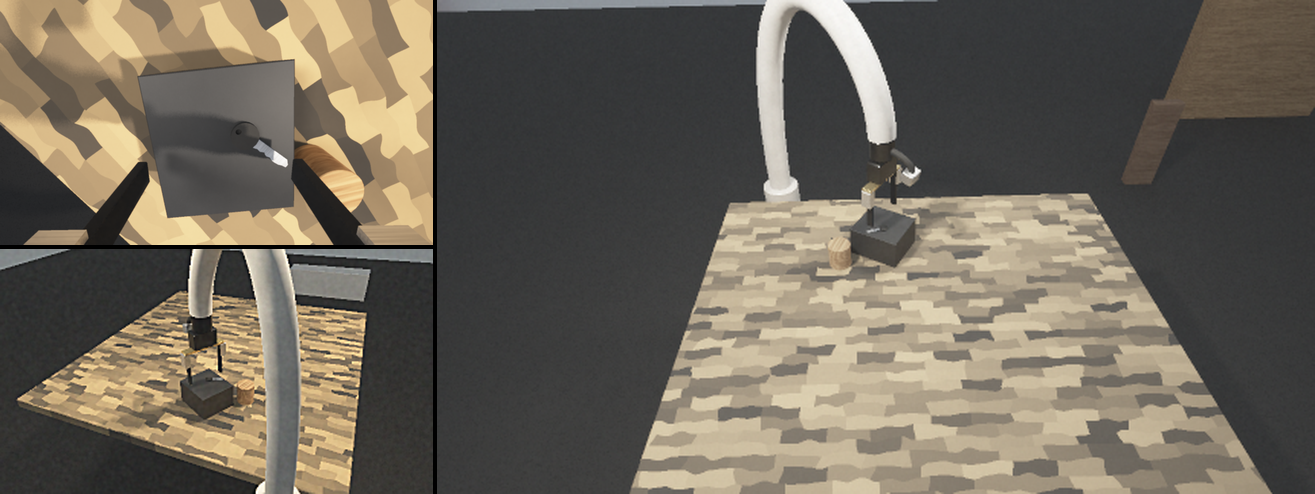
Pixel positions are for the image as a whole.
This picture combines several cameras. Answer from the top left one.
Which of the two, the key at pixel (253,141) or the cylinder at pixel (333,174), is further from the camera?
cylinder
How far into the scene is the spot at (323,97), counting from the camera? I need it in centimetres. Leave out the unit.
20.0
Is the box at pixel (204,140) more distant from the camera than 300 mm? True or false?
False.
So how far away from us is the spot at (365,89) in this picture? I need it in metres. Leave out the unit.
0.198
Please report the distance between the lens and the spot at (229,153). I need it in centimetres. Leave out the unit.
14.2
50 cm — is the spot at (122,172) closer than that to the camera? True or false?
True.
